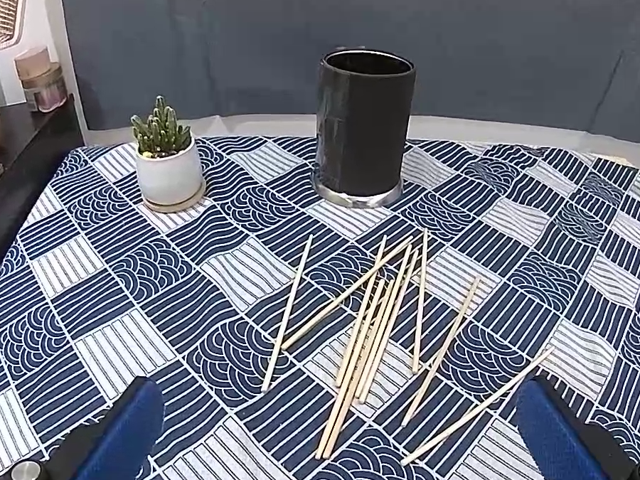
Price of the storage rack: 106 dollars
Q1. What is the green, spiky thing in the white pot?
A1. It is a small cactus.

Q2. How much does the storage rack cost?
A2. The storage rack costs 106 dollars.

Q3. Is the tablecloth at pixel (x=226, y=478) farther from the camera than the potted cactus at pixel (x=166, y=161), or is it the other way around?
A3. The potted cactus

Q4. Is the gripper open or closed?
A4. It is open.

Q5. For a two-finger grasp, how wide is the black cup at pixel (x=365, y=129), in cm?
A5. 10.1 centimeters

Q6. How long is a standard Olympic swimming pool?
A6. 50 metres

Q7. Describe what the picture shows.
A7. Thin wooden sticks lie scattered on a blue and white patterned cloth, with a dark cylindrical container and a small potted plant behind them.

